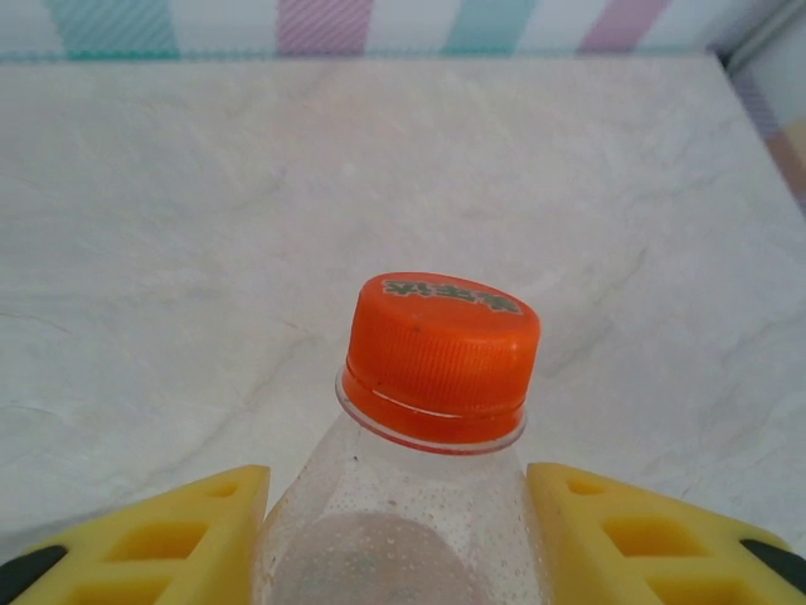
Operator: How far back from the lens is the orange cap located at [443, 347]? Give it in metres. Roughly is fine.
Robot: 0.07 m or so.
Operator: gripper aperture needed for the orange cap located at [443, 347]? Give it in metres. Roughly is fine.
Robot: Looks like 0.03 m.
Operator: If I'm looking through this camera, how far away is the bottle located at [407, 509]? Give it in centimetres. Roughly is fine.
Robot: Looks like 7 cm.
